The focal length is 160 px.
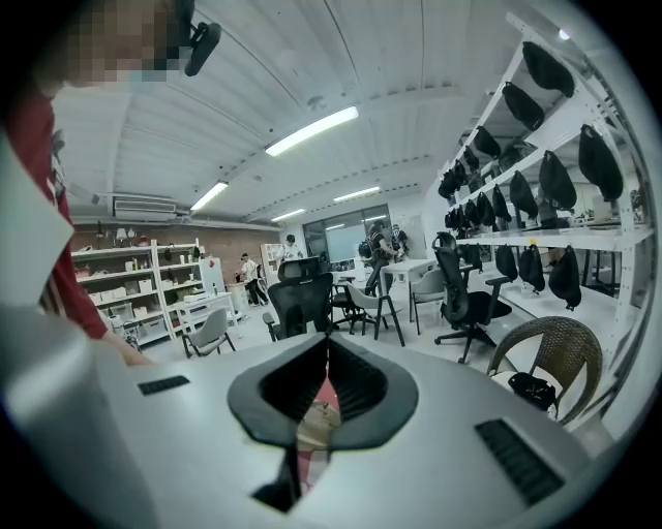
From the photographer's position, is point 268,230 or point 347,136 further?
point 268,230

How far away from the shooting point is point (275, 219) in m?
4.45

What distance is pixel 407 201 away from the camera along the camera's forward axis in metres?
4.10

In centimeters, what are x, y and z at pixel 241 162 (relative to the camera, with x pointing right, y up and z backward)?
(-150.3, 161.2, -216.2)

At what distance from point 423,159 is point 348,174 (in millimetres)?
1776

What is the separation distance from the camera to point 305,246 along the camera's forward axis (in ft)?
16.18

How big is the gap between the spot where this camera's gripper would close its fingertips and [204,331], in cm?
160.2

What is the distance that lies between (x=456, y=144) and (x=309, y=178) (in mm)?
3213

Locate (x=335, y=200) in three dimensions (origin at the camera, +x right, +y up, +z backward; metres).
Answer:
(0.123, 1.639, -4.258)

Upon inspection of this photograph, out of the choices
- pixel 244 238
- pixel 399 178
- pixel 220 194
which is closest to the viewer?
pixel 220 194

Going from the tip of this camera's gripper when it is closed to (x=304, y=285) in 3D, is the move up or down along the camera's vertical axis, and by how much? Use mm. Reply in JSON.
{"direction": "down", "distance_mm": 143}

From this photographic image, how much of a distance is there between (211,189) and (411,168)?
3.96 meters

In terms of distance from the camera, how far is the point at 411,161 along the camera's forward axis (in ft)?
9.72

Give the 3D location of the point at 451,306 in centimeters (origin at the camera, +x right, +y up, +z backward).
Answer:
(104.3, -41.4, -112.9)

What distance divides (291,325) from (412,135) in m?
3.30

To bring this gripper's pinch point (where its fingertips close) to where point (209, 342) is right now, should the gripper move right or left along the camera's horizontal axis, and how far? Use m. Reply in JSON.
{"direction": "left", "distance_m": 1.211}

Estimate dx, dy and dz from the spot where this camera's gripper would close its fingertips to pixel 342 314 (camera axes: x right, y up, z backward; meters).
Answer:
(0.210, -0.926, -2.528)

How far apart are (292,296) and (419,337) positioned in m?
1.54

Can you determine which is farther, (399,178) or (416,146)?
(399,178)

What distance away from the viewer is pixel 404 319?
6.761 feet

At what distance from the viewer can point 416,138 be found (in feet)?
7.13

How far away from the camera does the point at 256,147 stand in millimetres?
1913

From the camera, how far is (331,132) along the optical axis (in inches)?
77.39

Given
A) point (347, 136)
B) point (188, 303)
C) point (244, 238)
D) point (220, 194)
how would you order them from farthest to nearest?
point (244, 238), point (220, 194), point (347, 136), point (188, 303)

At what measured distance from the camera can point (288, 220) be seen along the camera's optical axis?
467.9 cm

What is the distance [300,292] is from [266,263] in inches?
154.18

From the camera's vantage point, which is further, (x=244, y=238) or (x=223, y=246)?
(x=244, y=238)
